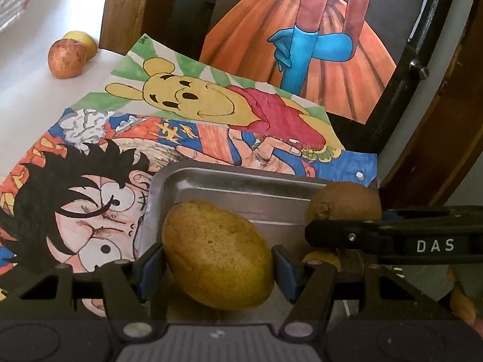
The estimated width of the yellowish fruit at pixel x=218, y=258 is 0.060 m.
